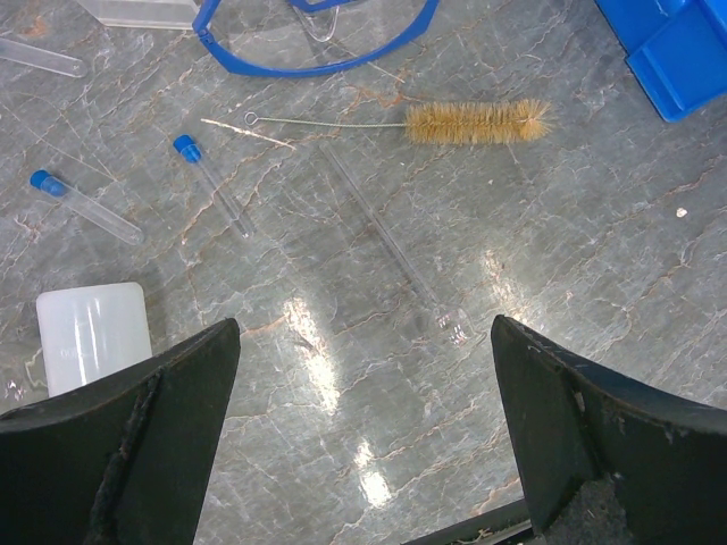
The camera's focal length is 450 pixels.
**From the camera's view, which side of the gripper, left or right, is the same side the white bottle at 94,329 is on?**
left

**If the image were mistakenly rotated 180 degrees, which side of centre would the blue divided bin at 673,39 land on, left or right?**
left

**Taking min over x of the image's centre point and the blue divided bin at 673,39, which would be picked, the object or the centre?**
the centre

